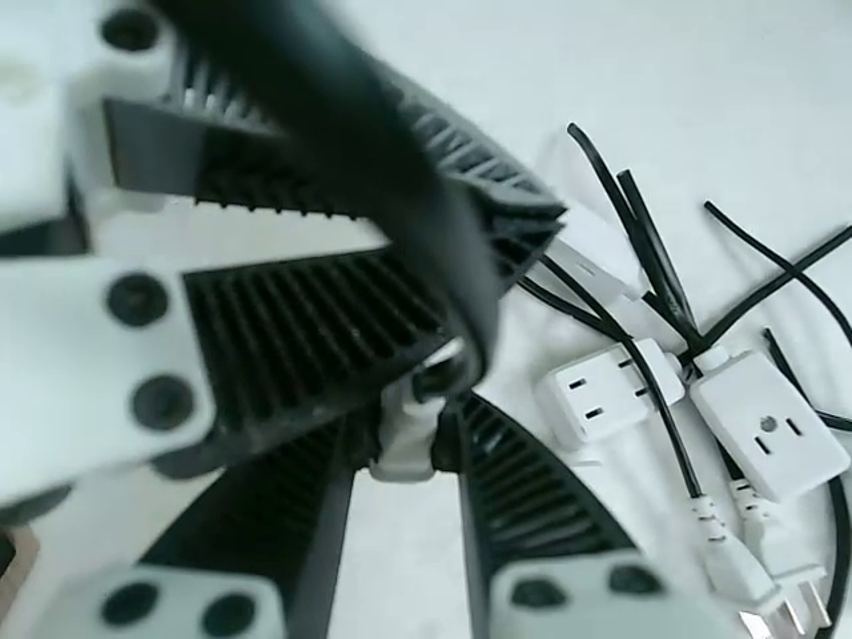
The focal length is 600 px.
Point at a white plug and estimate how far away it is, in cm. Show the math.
Pixel: (752, 409)
Opposite edges: (727, 449), (801, 394)
Span in the image = √((801 - 727)² + (449 - 394)²) = 92 px
Physical span ≈ 3.2 cm
Distance from the camera = focal length · physical span / span in the image = 600 · 3.2 / 92 = 20.9 cm
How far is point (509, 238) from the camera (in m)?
0.095
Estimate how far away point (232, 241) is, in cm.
24.8
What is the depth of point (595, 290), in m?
0.258
